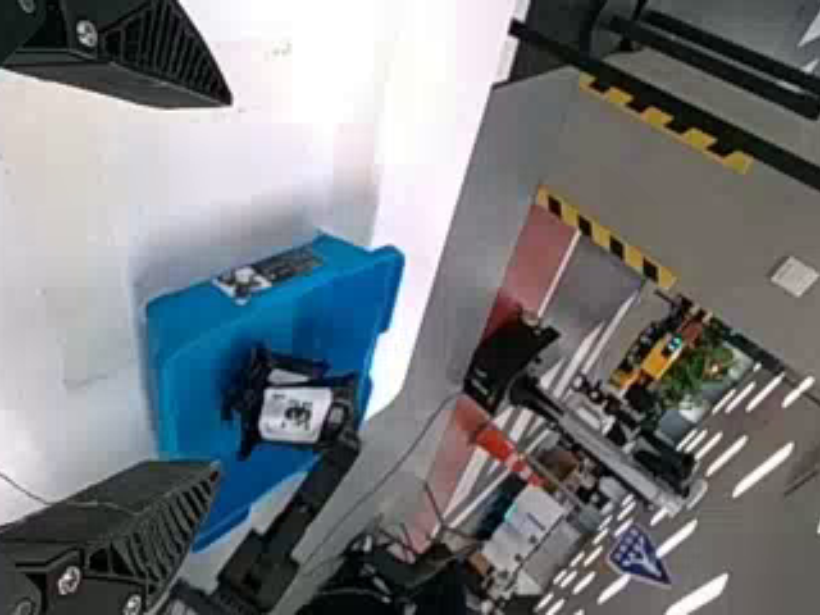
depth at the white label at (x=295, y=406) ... 49.5 cm
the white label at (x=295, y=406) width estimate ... 5.7 cm
